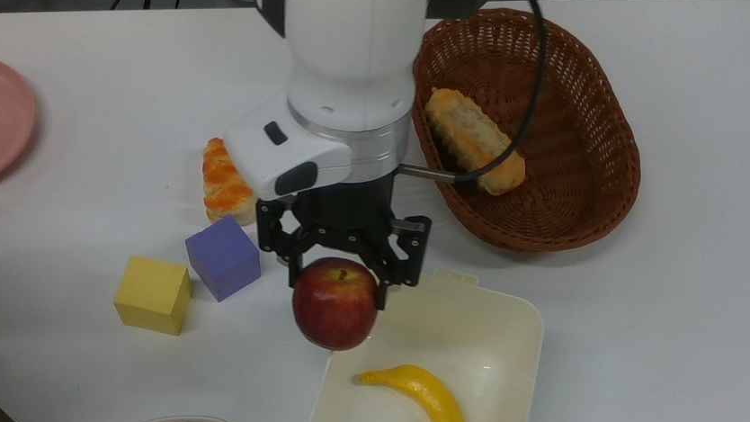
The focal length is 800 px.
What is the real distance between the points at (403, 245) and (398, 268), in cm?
3.8
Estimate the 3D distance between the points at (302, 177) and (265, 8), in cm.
11.3
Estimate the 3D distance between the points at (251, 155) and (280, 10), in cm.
9.4
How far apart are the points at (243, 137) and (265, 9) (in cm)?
8.4
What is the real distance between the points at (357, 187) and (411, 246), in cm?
8.2
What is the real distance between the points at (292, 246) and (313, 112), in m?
0.168
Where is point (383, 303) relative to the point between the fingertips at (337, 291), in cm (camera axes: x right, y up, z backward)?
4.0, -1.1, 1.8
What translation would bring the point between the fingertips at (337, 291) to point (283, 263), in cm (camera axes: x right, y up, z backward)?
-4.8, 2.4, 1.9
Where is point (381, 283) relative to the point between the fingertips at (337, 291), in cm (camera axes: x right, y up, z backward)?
3.7, 0.5, 4.5
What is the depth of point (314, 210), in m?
0.598
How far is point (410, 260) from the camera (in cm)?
64.2
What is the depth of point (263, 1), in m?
0.526
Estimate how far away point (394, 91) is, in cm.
50.9
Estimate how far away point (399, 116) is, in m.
0.525
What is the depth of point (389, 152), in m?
0.545
